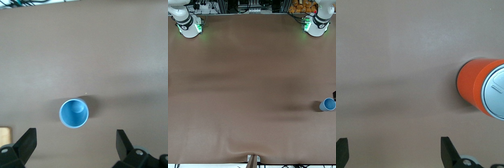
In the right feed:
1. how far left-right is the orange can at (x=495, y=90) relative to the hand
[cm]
Right 25.9 cm
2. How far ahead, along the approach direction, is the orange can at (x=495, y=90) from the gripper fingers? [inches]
10.2 in
